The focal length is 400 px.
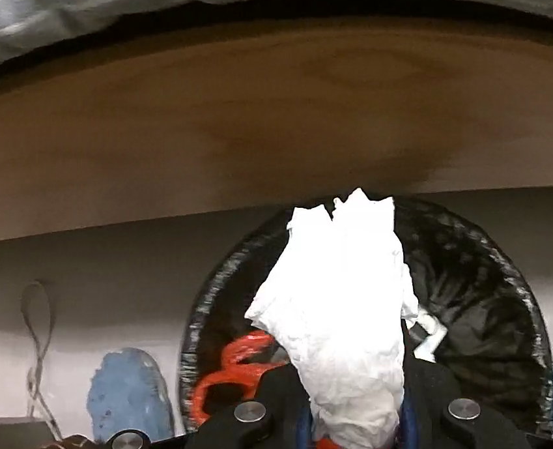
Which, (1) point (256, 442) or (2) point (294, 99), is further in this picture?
(2) point (294, 99)

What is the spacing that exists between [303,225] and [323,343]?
32 millimetres

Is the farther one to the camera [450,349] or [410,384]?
[450,349]

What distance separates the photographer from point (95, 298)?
0.55 m

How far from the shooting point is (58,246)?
1.924ft

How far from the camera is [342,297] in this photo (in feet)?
0.27

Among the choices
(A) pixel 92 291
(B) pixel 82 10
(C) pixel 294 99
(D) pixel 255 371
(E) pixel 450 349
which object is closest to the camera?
(B) pixel 82 10

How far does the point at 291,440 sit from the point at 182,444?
0.02 metres

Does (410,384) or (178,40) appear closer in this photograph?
(410,384)

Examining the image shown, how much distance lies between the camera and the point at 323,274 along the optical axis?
8.6cm

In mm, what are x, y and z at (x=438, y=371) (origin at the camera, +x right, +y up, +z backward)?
(38, -35, -85)

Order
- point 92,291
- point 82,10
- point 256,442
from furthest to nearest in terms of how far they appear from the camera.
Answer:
point 92,291
point 82,10
point 256,442

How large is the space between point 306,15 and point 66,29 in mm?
95

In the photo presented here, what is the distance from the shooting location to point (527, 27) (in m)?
0.14

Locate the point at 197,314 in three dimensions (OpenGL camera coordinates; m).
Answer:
(-0.058, -0.063, -0.278)

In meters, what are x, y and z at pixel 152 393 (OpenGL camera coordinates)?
(-0.166, -0.211, -0.466)

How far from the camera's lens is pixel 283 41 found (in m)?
0.16

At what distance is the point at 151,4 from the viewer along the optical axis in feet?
0.38

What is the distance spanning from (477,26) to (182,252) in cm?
48.7

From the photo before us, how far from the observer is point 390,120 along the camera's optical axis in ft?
0.69

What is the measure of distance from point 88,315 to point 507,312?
1.773 feet

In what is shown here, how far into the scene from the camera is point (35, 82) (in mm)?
158

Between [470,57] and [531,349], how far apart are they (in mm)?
222
